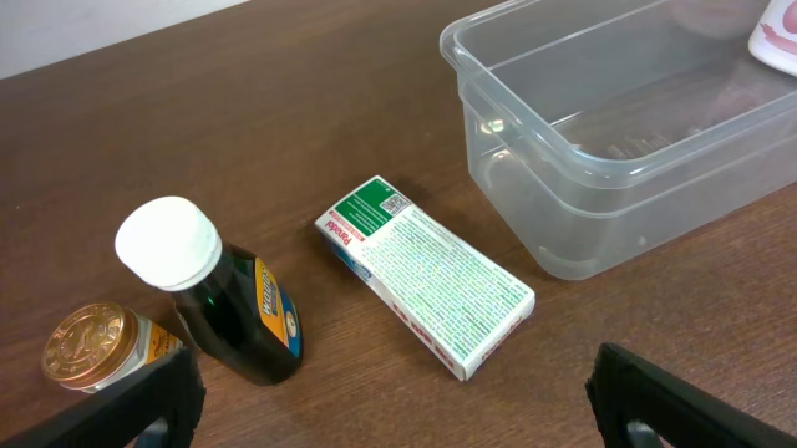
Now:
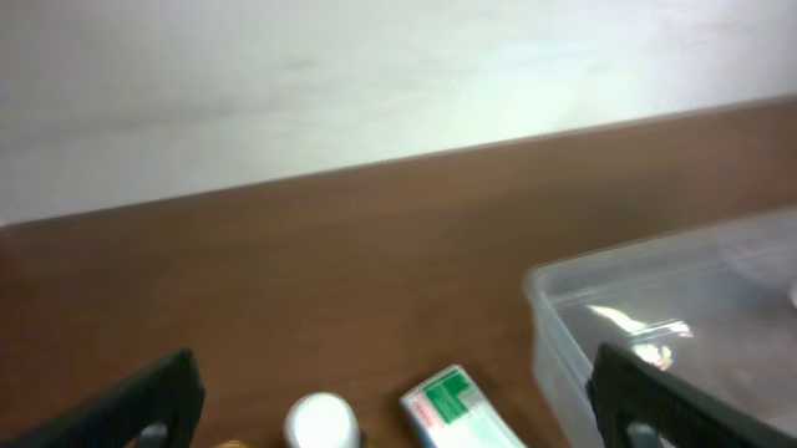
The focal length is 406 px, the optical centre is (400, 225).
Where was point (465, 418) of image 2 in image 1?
[389, 226]
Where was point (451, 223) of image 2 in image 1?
[363, 41]
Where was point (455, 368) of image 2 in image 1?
[373, 179]
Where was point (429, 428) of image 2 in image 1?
[346, 245]
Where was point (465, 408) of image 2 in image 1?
[388, 215]
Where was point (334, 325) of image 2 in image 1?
[234, 171]
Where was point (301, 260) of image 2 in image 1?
[188, 112]
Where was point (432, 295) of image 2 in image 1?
[347, 118]
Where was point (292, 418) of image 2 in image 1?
[121, 236]
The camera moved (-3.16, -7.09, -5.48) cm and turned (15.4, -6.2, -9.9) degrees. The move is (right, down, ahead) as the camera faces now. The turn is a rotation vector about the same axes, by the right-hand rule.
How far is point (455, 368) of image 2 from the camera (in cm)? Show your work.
Same point in image 1: (373, 179)
Lens distortion: small
Without the rotation = (373, 179) rotated by (-15.4, 6.2, 9.9) degrees = (416, 288)
Shift in y = 288 - 368 = -80 px
Pixels from centre = 288 - 225 = 63 px
Depth = (focal length × move down - pixels from centre × move ahead) / shift = (406 × (-7.09) - 63 × (-5.48)) / (-80) = (-2878.54 - (-345.24)) / (-80) = -2533.3 / (-80) = 31.7 cm
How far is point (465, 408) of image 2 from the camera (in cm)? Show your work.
Same point in image 1: (388, 215)
Lens distortion: small
Without the rotation = (388, 215) rotated by (-15.4, 6.2, 9.9) degrees = (425, 328)
Shift in y = 328 - 408 = -80 px
Pixels from centre = 328 - 225 = 103 px
Depth = (focal length × move down - pixels from centre × move ahead) / shift = (406 × (-7.09) - 103 × (-5.48)) / (-80) = (-2878.54 - (-564.44)) / (-80) = -2314.1 / (-80) = 28.9 cm
